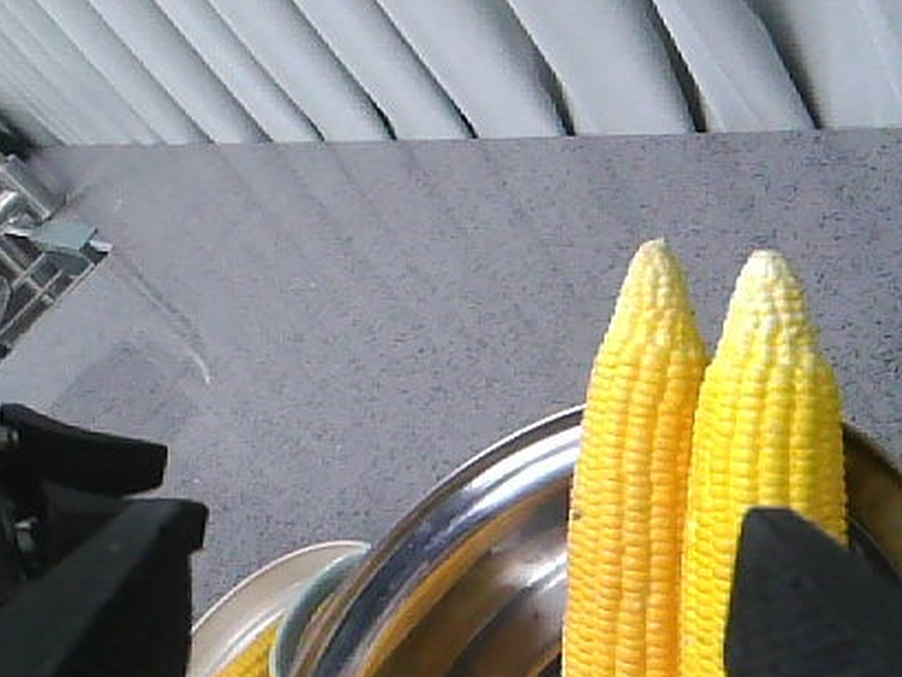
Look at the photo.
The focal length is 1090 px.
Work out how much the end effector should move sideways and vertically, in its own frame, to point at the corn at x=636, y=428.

Right by 54 millimeters, down by 86 millimeters

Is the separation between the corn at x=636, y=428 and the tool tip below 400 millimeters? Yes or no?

Yes

